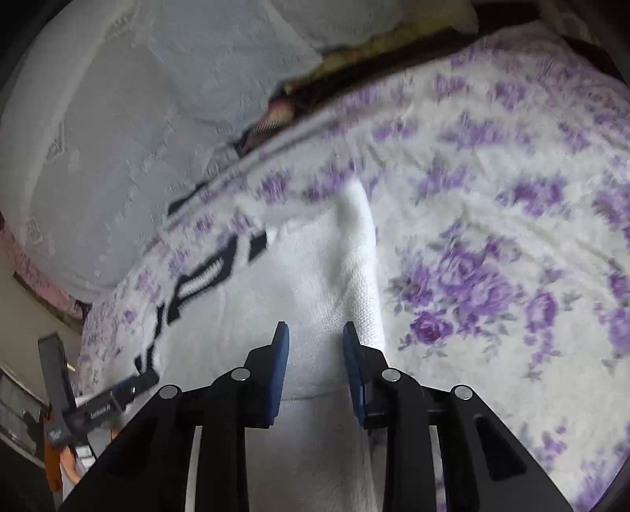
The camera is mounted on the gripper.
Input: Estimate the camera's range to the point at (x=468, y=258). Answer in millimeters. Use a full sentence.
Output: Along the camera's viewing axis, the point at (x=468, y=258) is 124 millimeters out.
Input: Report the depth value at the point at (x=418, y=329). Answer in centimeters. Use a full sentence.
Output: The depth of the point at (x=418, y=329) is 11.8 centimeters.
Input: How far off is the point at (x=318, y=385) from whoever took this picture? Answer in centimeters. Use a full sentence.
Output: The point at (x=318, y=385) is at a depth of 12.7 centimeters.
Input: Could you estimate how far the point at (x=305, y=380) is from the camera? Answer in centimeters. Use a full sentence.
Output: The range from the camera to the point at (x=305, y=380) is 13.4 centimeters.
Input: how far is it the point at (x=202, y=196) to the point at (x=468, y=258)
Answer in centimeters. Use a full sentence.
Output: The Euclidean distance from the point at (x=202, y=196) to the point at (x=468, y=258) measures 45.1 centimeters.
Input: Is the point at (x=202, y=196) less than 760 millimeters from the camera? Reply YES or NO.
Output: YES
